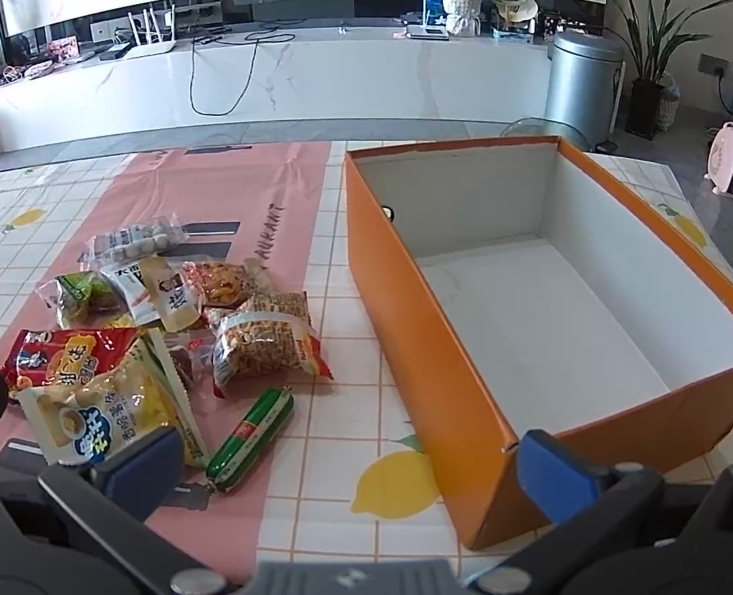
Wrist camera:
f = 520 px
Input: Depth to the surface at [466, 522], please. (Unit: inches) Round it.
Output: 11
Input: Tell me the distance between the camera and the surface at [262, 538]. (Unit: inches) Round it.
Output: 11
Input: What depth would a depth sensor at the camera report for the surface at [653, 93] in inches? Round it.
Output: 69
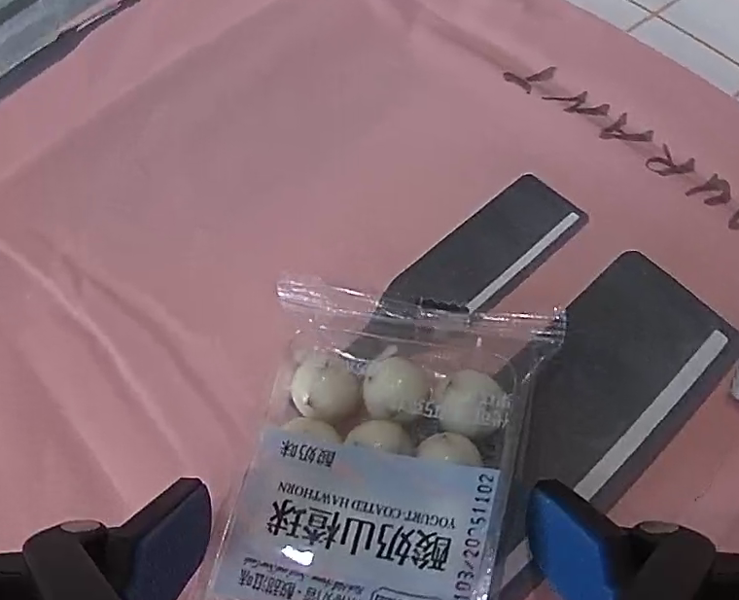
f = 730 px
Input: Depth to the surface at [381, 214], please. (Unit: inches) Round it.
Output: 8
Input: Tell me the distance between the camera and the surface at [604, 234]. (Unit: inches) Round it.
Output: 8
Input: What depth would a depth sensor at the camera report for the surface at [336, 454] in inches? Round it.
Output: 6
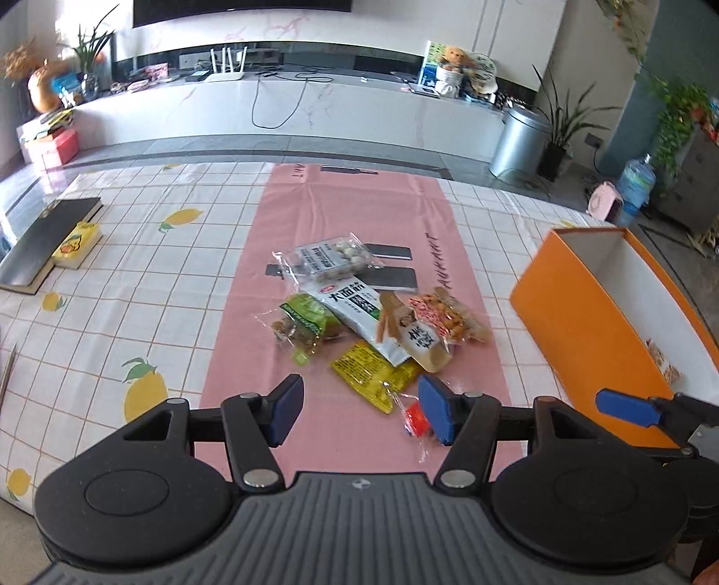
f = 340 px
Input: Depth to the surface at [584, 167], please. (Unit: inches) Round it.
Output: 78
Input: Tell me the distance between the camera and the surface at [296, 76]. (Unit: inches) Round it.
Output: 55
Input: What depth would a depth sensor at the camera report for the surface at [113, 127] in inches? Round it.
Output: 52
